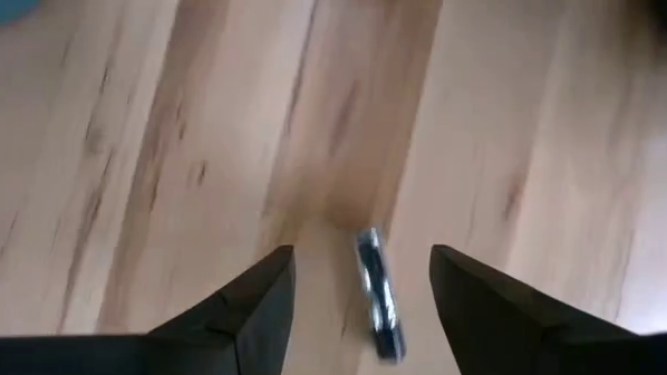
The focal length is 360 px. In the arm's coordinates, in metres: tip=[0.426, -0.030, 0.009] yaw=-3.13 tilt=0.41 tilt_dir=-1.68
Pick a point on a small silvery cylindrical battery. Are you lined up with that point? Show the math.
Small silvery cylindrical battery: pixel (378, 295)
Where the gripper would land: (361, 256)
Error right in the picture: about 0.005 m
Error up in the picture: about -0.012 m
Picture right, in the arm's axes = (cos(yaw), sin(yaw)) = (cos(-3.13), sin(-3.13)) = (-1.000, -0.012)
Picture up, in the arm's axes = (-sin(yaw), cos(yaw)) = (0.012, -1.000)
Move = error right * picture right + error up * picture up = 0.005 * (-1.000, -0.012) + (-0.012) * (0.012, -1.000) = (-0.005, 0.012) m
New position = tip + move = (0.426, -0.030) + (-0.005, 0.012) = (0.421, -0.018) m
Distance to move = sqrt((-0.005)^2 + 0.012^2) = 0.013 m
Lined up (within 0.02 m)? 0.013 < 0.02, so yes
